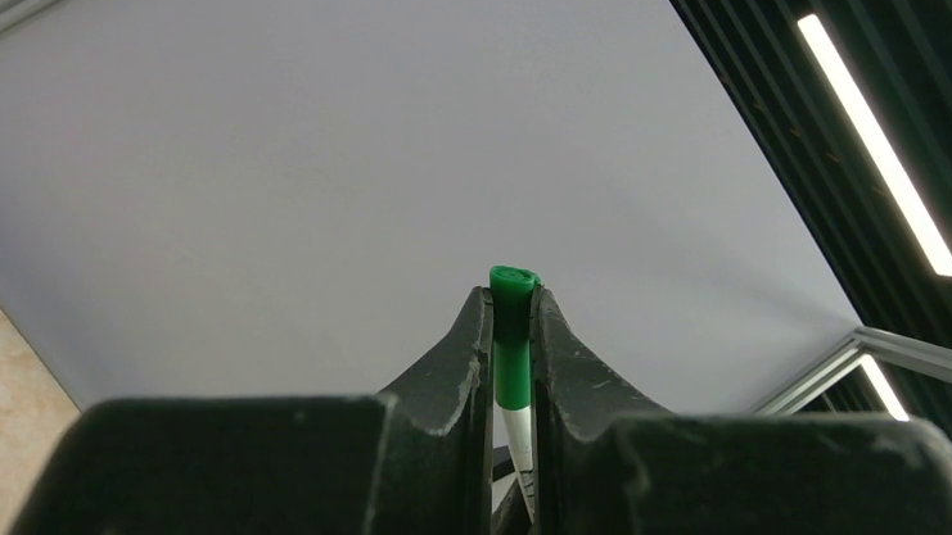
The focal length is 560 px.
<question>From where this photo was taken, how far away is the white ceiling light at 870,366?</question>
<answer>The white ceiling light at 870,366 sits about 3372 millimetres away.</answer>
